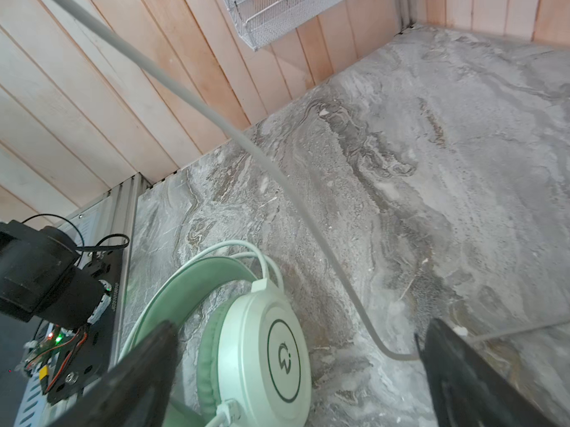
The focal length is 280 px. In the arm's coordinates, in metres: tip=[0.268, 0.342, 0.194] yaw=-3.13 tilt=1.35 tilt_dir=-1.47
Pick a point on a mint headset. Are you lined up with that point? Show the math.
Mint headset: at (264, 346)
Where the gripper would land if lowered vertically: below the image
Offset right in the image ≈ -0.059 m
Offset up in the image ≈ 0.037 m
Image right, in the arm's axes = (cos(yaw), sin(yaw)) = (cos(-3.13), sin(-3.13)) = (-1.000, -0.012)
Image up, in the arm's axes = (-sin(yaw), cos(yaw)) = (0.012, -1.000)
Move = offset right · image right + offset up · image up = -0.059 · (-1.000, -0.012) + 0.037 · (0.012, -1.000) = (0.059, -0.036) m
Target = tip + move = (0.268, 0.342) + (0.059, -0.036) = (0.327, 0.306) m
Length of the move = √(0.059² + (-0.036)²) = 0.069 m
Lined up (within 0.02 m)? 0.069 ≥ 0.02, so no
